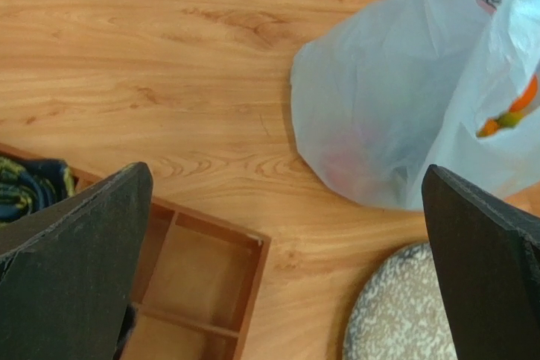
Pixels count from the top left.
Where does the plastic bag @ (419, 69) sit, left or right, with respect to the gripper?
right

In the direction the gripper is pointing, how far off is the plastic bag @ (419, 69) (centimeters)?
19.2

